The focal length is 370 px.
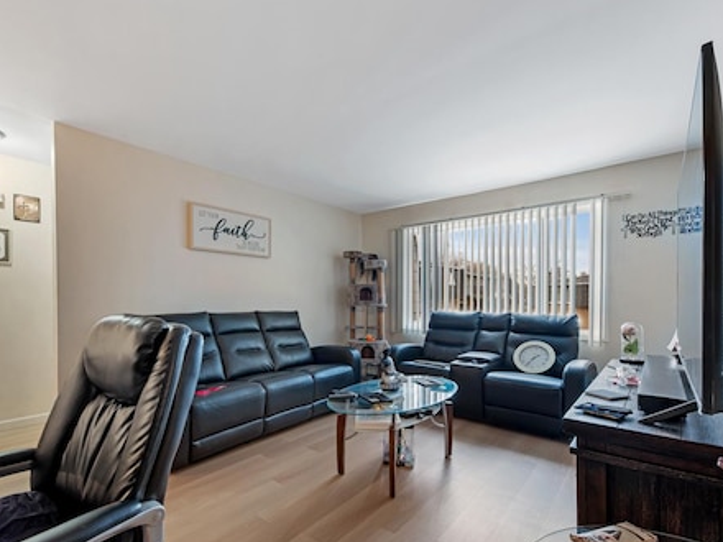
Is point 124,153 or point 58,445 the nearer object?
point 58,445

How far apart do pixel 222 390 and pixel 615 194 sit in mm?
3801

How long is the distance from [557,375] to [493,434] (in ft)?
2.83

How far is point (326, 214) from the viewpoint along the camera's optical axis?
4872 mm

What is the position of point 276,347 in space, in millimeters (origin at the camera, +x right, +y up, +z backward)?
(-858, -779, -3642)

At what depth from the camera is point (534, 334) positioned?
370 cm

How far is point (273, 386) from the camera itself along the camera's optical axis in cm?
292

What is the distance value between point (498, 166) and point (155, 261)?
318 centimetres

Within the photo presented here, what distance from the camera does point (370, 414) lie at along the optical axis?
7.07 feet

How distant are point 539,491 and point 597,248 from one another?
243cm

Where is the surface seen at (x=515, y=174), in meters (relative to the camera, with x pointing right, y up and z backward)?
(1.48, 0.91, -3.81)

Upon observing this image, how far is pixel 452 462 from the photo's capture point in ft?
8.27

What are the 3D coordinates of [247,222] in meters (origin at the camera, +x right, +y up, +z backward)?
(-1.21, 0.49, -3.89)

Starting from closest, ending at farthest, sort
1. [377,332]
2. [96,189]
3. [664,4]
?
[664,4], [96,189], [377,332]

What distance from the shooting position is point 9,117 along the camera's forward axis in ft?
8.17

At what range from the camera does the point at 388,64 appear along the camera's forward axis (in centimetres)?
202

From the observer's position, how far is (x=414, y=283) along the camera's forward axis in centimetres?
495

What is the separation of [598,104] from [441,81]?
1.06 m

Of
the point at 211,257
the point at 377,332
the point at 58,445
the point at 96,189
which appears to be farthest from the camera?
the point at 377,332

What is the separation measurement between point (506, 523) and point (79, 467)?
1.91m

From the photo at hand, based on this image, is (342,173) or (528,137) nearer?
(528,137)

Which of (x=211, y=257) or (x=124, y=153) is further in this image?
(x=211, y=257)

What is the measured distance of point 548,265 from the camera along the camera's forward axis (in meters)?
3.95
